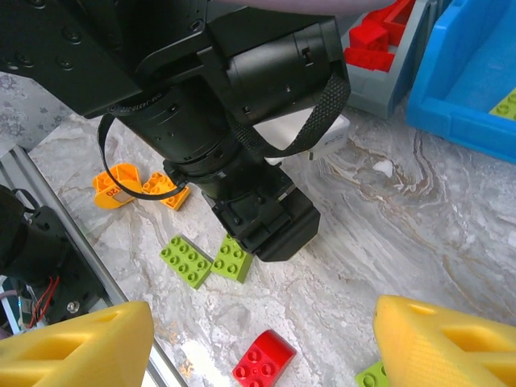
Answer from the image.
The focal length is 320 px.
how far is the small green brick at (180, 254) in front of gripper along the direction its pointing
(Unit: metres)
0.220
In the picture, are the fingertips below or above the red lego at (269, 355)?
above
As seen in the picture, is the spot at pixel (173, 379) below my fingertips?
yes
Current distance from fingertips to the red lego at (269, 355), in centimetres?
19.9
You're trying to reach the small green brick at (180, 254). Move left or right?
left
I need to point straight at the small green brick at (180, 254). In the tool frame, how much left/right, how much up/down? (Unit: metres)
0.088 to the left and 0.139 down
